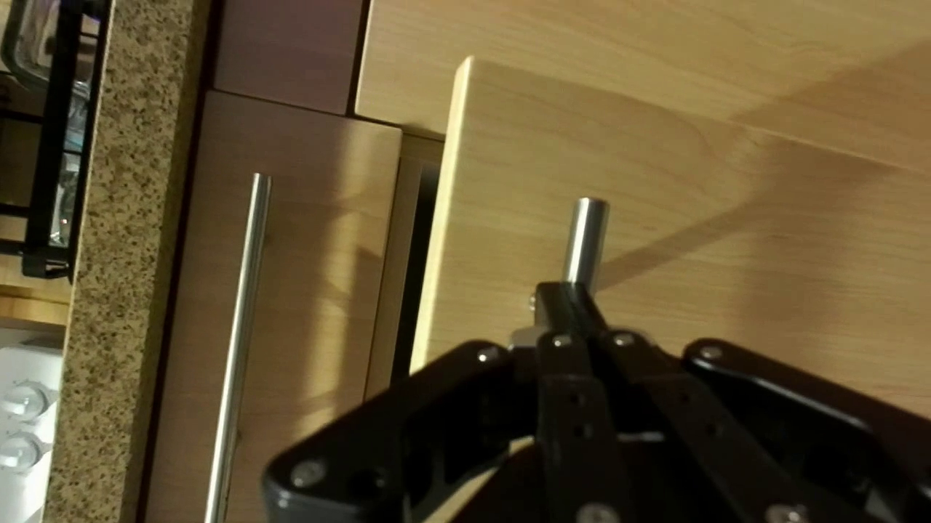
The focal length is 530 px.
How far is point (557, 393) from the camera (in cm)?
9.9
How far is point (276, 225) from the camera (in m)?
0.338
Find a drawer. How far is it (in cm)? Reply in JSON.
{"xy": [324, 155], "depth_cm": 34.4}
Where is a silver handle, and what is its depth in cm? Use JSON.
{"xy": [228, 420], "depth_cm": 31.0}
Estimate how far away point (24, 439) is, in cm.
74.3
